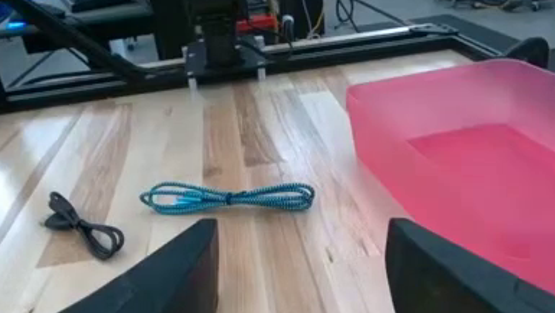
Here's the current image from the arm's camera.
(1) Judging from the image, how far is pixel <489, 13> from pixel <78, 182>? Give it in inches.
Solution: 181.6
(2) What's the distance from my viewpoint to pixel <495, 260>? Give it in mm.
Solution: 279
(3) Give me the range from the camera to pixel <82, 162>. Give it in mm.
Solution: 540
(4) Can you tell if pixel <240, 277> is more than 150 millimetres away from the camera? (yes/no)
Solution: Yes
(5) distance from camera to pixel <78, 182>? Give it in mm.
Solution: 493
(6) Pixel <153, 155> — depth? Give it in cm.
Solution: 54.0
